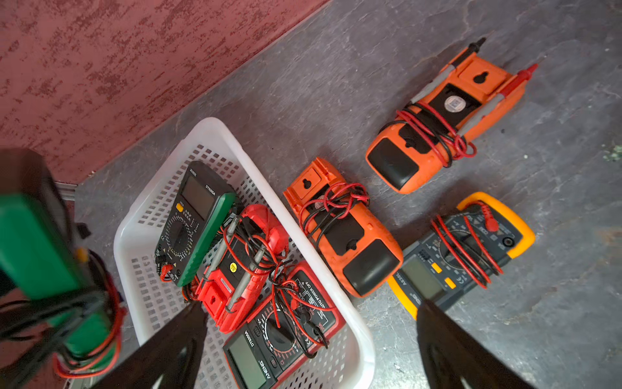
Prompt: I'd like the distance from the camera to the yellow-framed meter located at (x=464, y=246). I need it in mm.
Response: 219 millimetres.

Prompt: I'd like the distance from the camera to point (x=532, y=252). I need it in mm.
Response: 234 millimetres.

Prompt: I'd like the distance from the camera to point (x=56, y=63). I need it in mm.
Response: 366 millimetres.

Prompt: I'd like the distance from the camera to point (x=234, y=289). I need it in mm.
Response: 303 millimetres.

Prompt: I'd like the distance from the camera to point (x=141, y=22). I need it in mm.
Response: 352 millimetres.

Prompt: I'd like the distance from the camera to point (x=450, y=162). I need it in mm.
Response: 248 millimetres.

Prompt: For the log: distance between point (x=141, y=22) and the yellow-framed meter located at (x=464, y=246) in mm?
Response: 541 millimetres.

